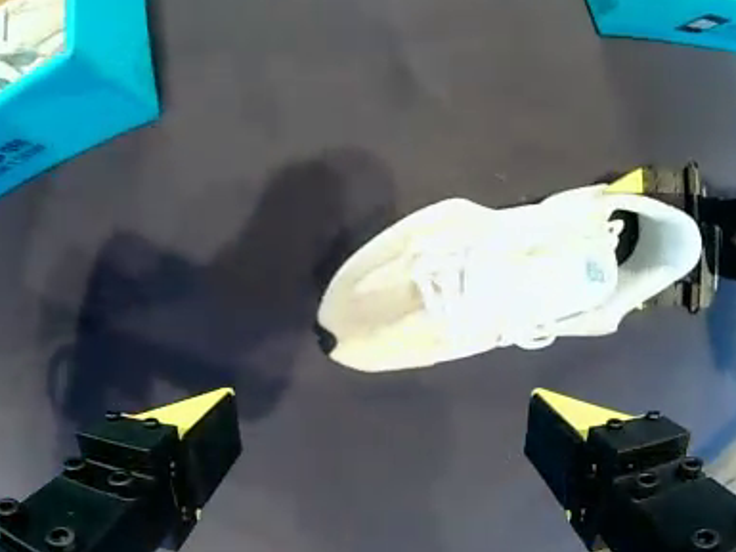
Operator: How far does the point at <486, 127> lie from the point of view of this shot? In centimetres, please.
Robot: The point at <486, 127> sits about 30.2 centimetres away.
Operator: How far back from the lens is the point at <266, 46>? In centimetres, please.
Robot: About 27.0 centimetres from the camera.
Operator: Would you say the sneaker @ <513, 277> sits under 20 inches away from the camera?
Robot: Yes.
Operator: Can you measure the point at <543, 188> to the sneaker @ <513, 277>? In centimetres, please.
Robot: The distance is about 12.6 centimetres.
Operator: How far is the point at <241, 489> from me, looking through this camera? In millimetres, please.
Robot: 327 millimetres, roughly.
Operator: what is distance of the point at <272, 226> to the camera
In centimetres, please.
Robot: The camera is 29.4 centimetres from the point at <272, 226>.
